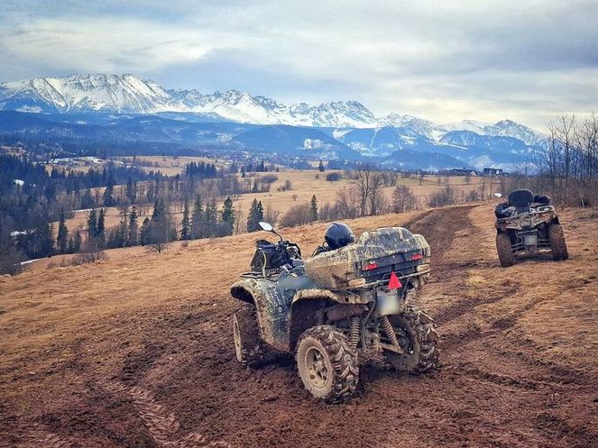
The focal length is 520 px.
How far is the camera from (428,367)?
322 inches

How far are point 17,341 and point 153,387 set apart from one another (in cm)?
641

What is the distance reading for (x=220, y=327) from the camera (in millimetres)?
12667

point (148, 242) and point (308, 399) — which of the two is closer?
point (308, 399)

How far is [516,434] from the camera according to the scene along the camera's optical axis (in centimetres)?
627

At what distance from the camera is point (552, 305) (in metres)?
11.5

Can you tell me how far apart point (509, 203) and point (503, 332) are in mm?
7802

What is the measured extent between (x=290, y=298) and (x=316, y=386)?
1.58 metres

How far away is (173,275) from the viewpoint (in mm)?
23349

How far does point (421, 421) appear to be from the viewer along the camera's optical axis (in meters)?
6.82

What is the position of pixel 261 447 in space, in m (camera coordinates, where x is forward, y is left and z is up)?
(6.66, 0.47, -2.81)

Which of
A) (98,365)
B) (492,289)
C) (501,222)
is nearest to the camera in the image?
(98,365)

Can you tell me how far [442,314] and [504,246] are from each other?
18.6 feet

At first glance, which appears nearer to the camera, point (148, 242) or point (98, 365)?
point (98, 365)

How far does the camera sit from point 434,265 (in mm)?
19238

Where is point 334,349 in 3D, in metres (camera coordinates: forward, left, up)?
(7.17, -0.48, -1.71)

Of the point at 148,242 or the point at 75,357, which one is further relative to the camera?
the point at 148,242

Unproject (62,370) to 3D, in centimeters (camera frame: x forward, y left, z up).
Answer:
(1069, 474, -295)

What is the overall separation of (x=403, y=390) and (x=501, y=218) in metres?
10.8

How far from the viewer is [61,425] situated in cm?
795

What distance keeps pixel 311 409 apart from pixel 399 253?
2506mm

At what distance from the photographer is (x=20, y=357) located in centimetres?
1196

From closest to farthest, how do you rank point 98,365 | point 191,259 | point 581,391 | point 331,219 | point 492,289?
point 581,391 < point 98,365 < point 492,289 < point 191,259 < point 331,219
